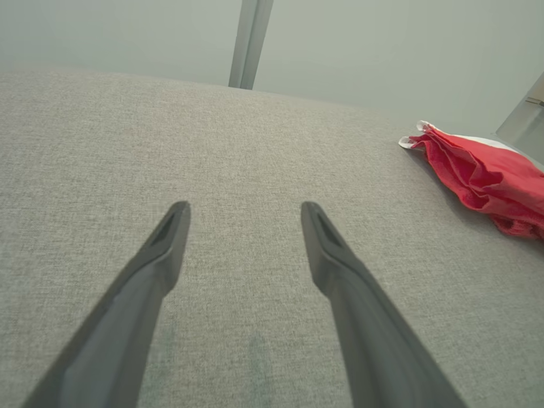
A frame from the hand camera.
1. What's the camera's distance to pixel <75, 42>?
About 55.0 cm
2. Which of pixel <142, 329> and the garment at pixel <498, 190> is the camera farther from?
The garment at pixel <498, 190>
3. Tell me the distance between the garment at pixel <498, 190> and pixel <75, 42>.
About 78.7 cm
4. Can you tell me which is farther away, pixel <105, 249> or pixel <276, 161>?
Pixel <276, 161>
5. Tell me how far it is between pixel <403, 245> and pixel <105, 249>.
About 22.0 cm
